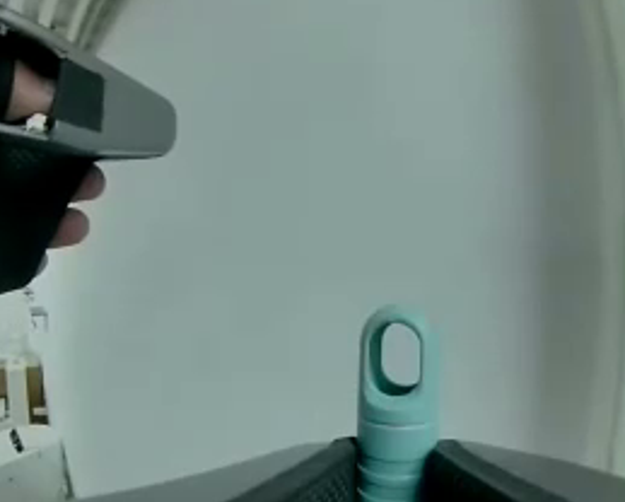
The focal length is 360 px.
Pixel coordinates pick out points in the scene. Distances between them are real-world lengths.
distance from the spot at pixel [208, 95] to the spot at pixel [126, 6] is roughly 144.6 cm
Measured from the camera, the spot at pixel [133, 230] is 71.1 cm away.
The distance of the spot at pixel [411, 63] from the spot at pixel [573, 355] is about 23.0 cm.
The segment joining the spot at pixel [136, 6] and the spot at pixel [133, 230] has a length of 109.2 cm.
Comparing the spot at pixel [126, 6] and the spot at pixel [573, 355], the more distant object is the spot at pixel [126, 6].
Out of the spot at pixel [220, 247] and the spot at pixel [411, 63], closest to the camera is the spot at pixel [411, 63].
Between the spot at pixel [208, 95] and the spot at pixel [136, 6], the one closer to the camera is the spot at pixel [208, 95].
